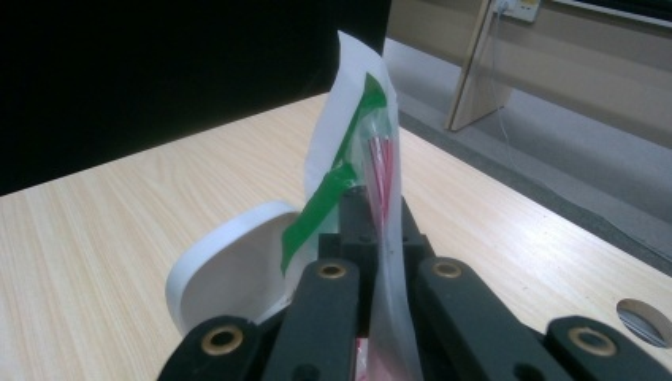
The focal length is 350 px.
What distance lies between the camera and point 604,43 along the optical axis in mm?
1264

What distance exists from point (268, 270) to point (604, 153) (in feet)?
7.355

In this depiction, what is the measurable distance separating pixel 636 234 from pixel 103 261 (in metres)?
1.799

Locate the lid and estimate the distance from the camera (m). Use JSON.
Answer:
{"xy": [230, 269], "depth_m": 0.147}

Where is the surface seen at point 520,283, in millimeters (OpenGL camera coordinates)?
(189, -95, -350)

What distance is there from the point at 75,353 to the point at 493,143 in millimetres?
1917

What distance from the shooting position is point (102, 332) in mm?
286

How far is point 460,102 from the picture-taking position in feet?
5.761

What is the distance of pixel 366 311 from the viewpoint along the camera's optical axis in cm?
8.1

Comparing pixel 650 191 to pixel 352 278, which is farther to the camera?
pixel 650 191

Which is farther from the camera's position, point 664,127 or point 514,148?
point 514,148

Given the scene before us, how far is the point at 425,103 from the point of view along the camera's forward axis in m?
2.120

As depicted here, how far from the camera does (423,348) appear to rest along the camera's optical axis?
0.070 metres

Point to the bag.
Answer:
(351, 88)

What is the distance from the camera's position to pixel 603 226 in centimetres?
141.8

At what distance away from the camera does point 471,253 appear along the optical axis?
1.233 ft

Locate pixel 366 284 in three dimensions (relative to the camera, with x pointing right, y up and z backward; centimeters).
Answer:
(0.7, -2.2, -8.1)

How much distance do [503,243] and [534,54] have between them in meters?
1.396

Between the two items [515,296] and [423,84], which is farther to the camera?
[423,84]
